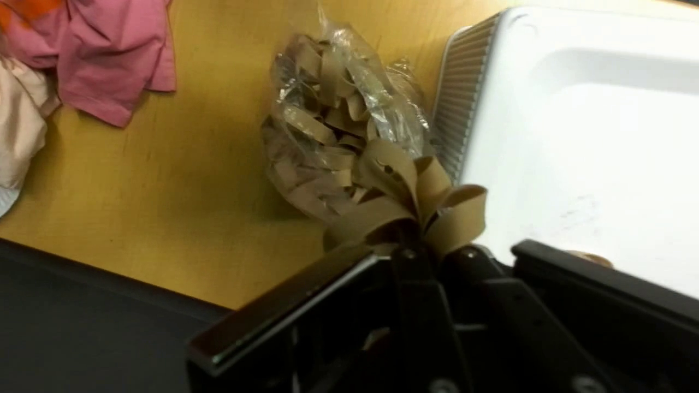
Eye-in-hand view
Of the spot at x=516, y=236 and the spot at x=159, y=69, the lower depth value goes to the spot at x=516, y=236.
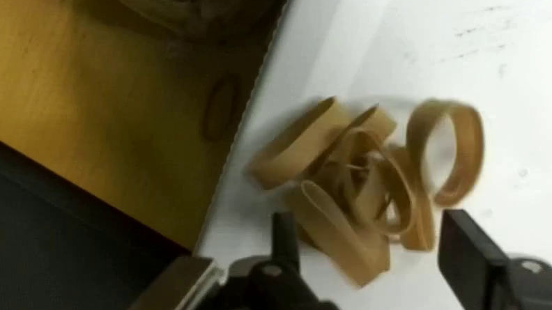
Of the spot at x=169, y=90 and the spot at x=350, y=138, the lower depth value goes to the spot at x=350, y=138.
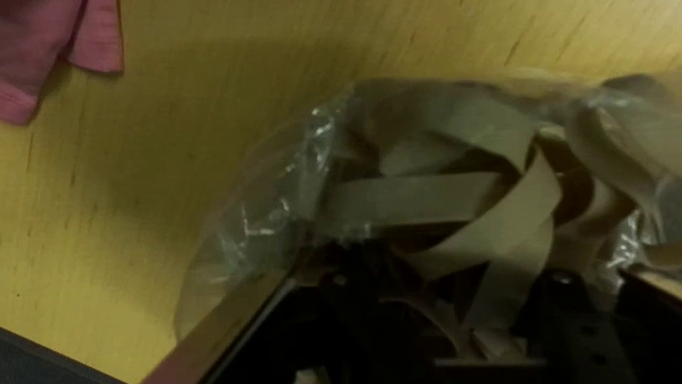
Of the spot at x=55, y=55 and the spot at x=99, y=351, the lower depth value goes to the spot at x=55, y=55.
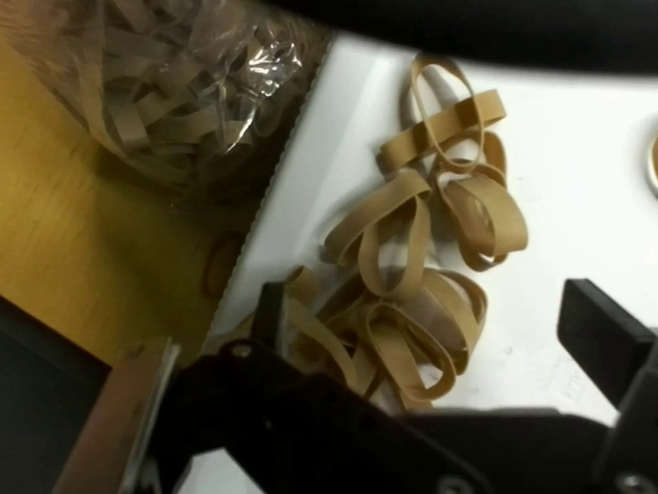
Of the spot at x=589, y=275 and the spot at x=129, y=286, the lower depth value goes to the spot at x=589, y=275.
